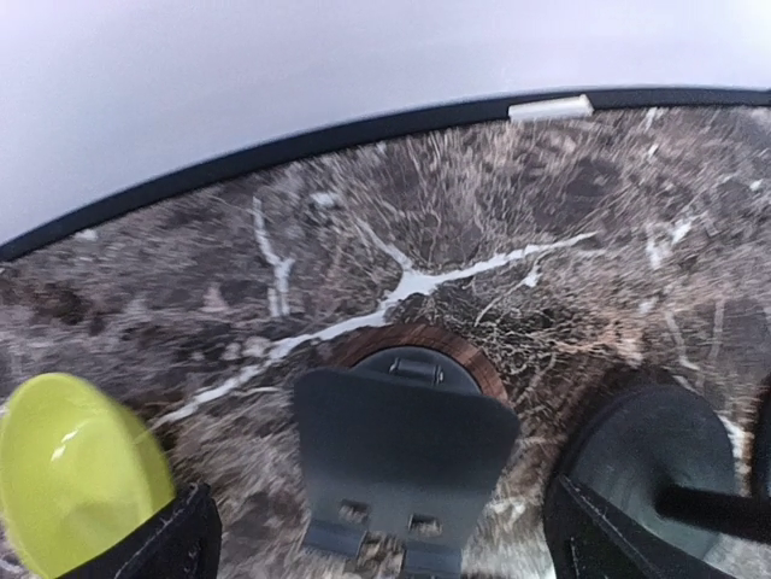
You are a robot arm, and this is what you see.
fingertips—the lime green bowl at <84, 471> distance in millimetres? 189mm
